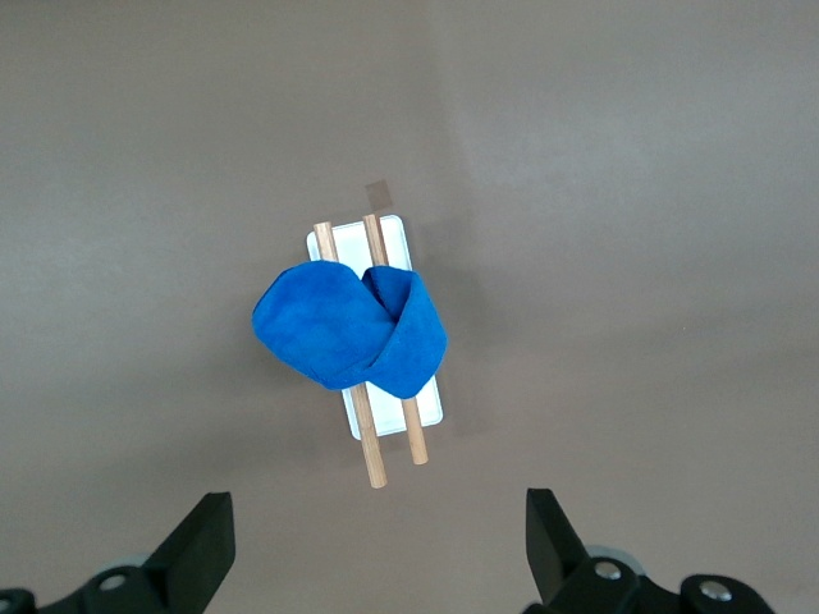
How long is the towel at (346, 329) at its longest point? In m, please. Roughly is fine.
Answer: 0.16
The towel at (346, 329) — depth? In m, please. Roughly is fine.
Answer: 0.38
